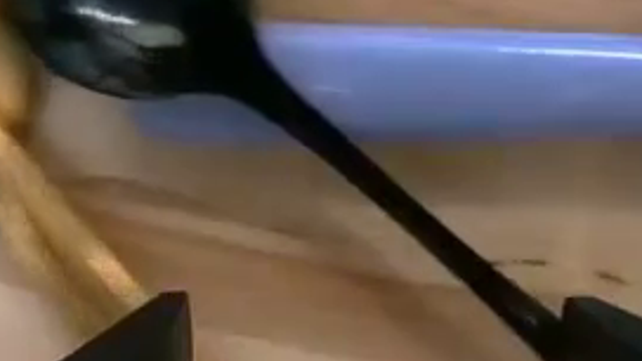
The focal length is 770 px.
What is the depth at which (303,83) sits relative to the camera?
0.108 meters

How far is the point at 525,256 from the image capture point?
12.0cm

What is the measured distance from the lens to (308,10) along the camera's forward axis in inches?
4.56

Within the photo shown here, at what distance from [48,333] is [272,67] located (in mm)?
62

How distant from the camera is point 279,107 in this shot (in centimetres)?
10.9

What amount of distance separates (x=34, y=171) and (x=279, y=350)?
0.161ft

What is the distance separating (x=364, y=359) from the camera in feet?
0.412

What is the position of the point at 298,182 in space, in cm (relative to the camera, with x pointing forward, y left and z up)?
(12.1, 0.3, 0.0)

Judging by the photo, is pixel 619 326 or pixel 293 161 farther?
pixel 293 161

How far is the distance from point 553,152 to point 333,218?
3.5cm

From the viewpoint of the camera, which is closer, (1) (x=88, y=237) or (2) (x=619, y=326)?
(2) (x=619, y=326)

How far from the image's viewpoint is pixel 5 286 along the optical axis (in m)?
0.129

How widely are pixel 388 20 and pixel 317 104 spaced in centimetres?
1.8

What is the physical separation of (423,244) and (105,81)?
0.052 metres

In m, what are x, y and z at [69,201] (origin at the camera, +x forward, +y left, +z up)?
(0.125, 0.041, -0.003)

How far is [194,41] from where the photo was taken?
0.106 metres

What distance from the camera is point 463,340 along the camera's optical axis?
12.4 cm

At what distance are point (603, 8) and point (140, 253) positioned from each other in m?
0.081

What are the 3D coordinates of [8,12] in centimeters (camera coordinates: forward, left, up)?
(11.4, 4.7, 2.5)

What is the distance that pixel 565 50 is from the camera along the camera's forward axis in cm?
10.6
